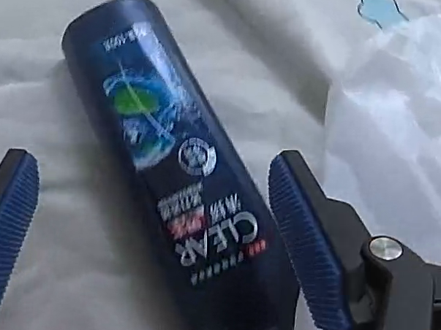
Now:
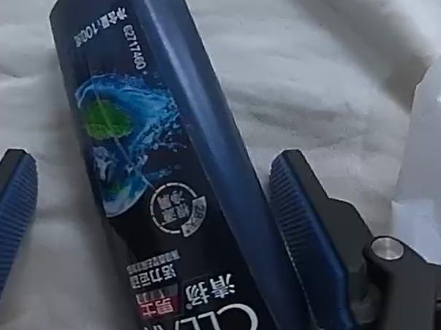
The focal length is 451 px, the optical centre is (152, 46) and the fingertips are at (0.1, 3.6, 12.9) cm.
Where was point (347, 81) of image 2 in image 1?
[274, 94]
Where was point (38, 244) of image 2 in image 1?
[48, 210]
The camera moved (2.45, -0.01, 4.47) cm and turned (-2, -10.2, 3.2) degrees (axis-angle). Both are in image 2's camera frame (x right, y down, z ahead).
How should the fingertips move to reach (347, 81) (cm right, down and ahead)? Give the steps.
In image 1: (274, 94)
Lens distortion: too large to triangulate
Depth ≈ 12.5 cm
Right of the camera ≈ 5.8 cm
Down from the camera ≈ 1.0 cm
Offset = (right, down, depth) - fingertips = (5.8, 1.0, 12.5) - (0.1, 3.6, 12.9) = (5.7, -2.6, -0.4) cm
Would closing now pinch that exact spot? no
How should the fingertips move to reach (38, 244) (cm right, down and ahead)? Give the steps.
In image 1: (48, 210)
Lens distortion: large, but it has little effect on this depth
With the camera's turn undone = (48, 210) rotated by (2, 10.2, -3.2) degrees = (139, 192)
Shift in x = 139 - 38 = 101 px
Pixels from centre = 139 - 152 = -13 px
Depth = (focal length * move right - pixels from centre * move ahead) / shift = (451 * 2.45 - (-13) * 4.47) / 101 = (1104.95 - (-58.11)) / 101 = 1163.06 / 101 = 11.5 cm
Right of the camera ≈ -3.2 cm
Down from the camera ≈ 5.6 cm
Offset = (right, down, depth) - fingertips = (-3.2, 5.6, 11.5) - (0.1, 3.6, 12.9) = (-3.3, 2.0, -1.4) cm
Would closing now pinch that exact spot? maybe
